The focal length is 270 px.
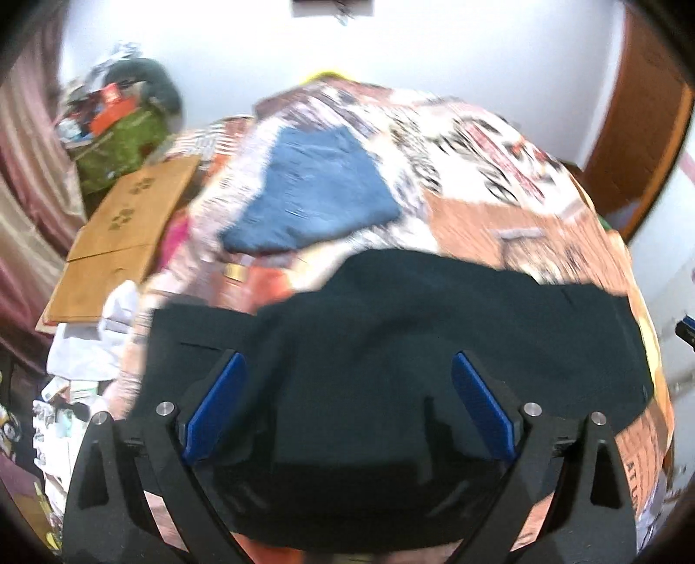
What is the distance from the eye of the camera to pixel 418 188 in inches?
14.08

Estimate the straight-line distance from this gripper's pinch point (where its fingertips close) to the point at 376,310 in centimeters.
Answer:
7.1

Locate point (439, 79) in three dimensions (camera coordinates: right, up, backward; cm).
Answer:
(52.4, 116.0, -115.2)

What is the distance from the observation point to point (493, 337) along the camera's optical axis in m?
0.180

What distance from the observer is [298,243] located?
35.7cm

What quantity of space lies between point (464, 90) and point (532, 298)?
5.295 feet

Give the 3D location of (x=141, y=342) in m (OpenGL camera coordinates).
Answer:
(-0.219, -0.066, -0.214)

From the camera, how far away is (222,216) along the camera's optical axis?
353mm

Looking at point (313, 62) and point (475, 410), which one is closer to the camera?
point (475, 410)

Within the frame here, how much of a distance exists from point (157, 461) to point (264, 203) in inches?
15.13

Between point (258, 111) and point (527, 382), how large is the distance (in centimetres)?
82.0

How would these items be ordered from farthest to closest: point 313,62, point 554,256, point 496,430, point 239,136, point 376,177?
point 313,62 > point 239,136 > point 376,177 > point 554,256 > point 496,430

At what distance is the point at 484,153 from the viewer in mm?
486

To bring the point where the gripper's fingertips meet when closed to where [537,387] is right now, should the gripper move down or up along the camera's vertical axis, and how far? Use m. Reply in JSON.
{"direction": "down", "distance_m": 0.044}

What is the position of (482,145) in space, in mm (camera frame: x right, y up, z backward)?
(300, 302, -491)

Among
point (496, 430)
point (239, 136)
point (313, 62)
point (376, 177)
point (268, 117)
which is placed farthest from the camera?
point (313, 62)

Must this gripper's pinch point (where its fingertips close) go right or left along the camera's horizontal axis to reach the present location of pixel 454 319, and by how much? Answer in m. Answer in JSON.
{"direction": "right", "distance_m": 0.080}

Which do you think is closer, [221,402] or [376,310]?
[221,402]

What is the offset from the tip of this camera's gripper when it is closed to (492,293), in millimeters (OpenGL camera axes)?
(127, 23, -81)

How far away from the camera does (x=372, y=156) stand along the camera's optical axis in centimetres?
47.8

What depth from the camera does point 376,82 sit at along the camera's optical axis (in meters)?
1.180

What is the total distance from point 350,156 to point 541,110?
6.023 feet

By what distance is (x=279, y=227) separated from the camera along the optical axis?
0.358m

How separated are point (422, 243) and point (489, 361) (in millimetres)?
155

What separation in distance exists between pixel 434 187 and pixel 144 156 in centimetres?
110.7

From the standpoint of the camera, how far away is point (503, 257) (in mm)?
296

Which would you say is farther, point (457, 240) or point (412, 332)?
point (457, 240)
